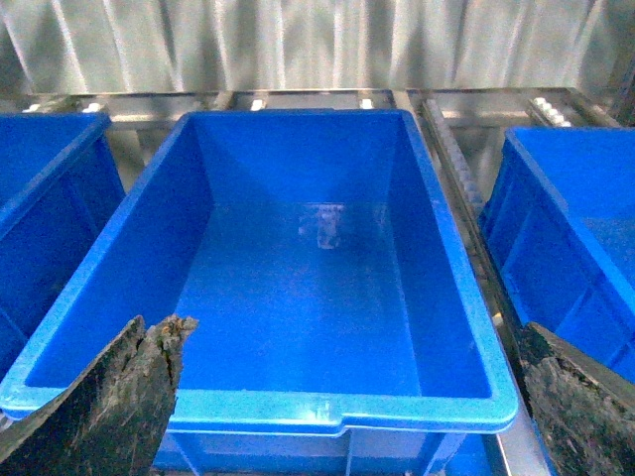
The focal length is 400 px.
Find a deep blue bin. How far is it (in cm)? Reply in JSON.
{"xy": [296, 230], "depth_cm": 67.1}
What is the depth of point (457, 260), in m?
0.372
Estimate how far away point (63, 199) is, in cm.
52.7
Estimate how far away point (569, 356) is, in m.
0.080
